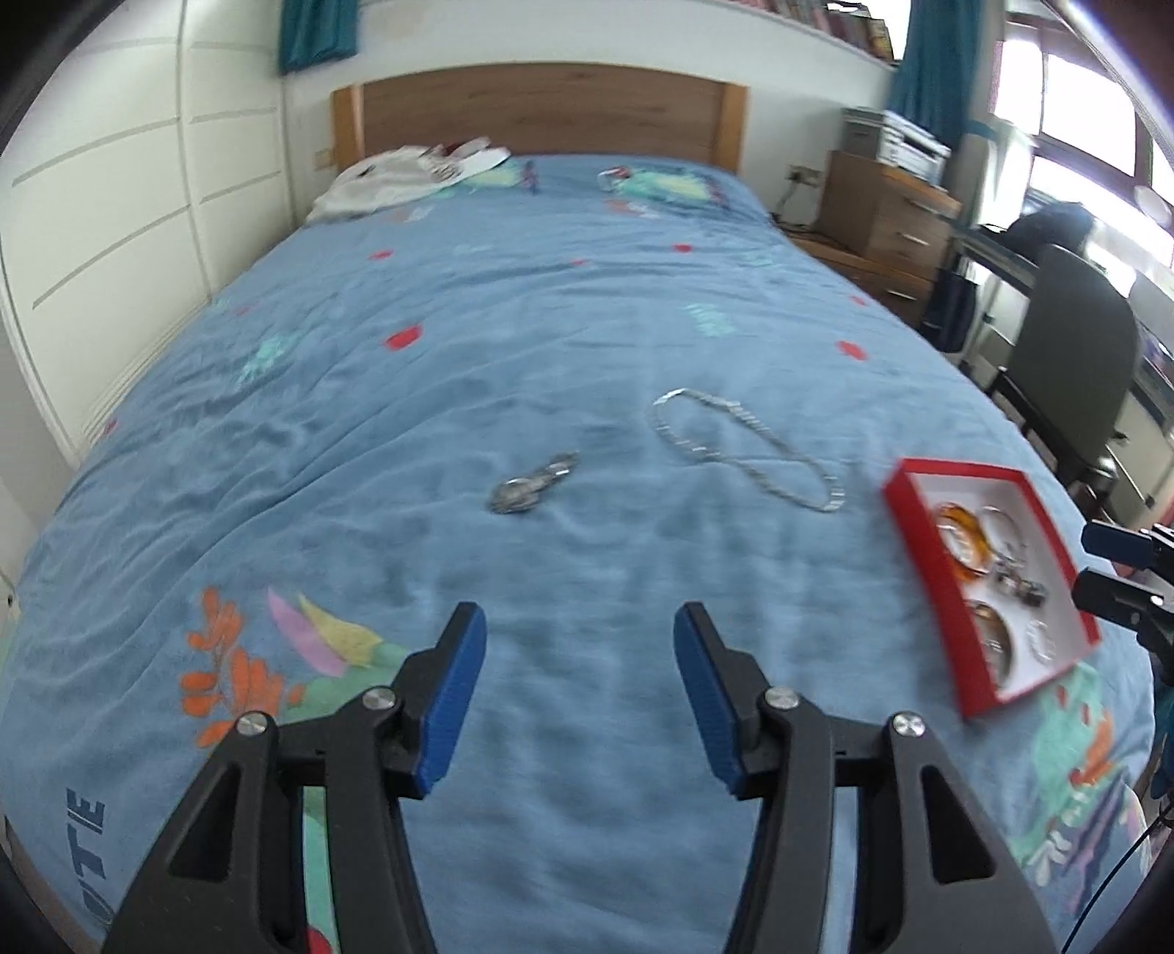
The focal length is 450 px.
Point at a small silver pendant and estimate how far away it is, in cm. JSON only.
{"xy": [531, 485], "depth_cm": 29.5}
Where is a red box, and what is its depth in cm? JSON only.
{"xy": [900, 507], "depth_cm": 28.6}
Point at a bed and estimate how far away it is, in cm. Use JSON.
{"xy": [439, 331], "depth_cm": 43.3}
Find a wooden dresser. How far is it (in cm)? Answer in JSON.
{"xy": [888, 213], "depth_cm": 117.9}
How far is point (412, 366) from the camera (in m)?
0.381
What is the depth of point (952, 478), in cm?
30.4
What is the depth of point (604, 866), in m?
0.151
